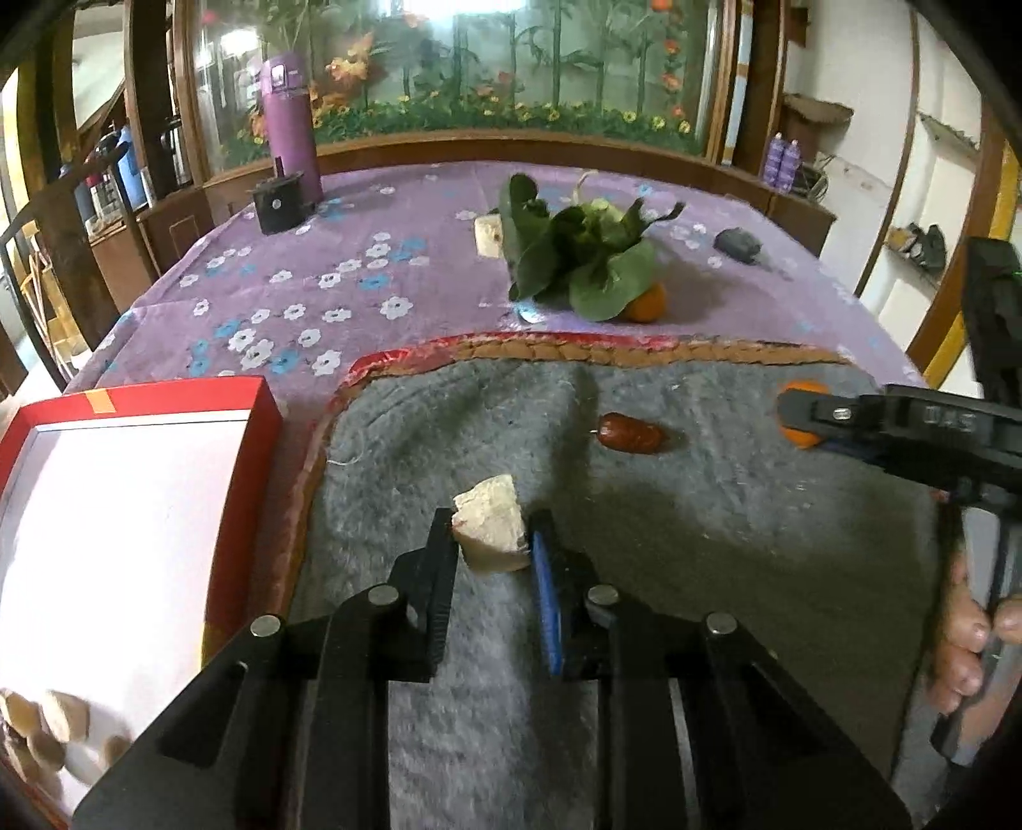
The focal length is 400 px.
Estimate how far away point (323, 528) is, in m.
0.135
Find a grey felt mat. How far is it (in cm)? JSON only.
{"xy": [703, 543], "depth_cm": 13.7}
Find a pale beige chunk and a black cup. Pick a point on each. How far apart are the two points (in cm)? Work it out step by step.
Pale beige chunk: at (490, 522), depth ≈ 10.4 cm
Black cup: at (278, 203), depth ≈ 34.6 cm
Offset across the image ≈ 35.8 cm
Depth offset = 34.6 − 10.4 = 24.2 cm
Total distance = √(offset across the image² + depth offset²) = √(35.8² + 24.2²) = 43.2 cm
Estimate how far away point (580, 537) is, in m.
0.140
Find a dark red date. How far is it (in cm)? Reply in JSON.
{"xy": [630, 435], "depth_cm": 16.0}
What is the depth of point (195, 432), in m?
0.164
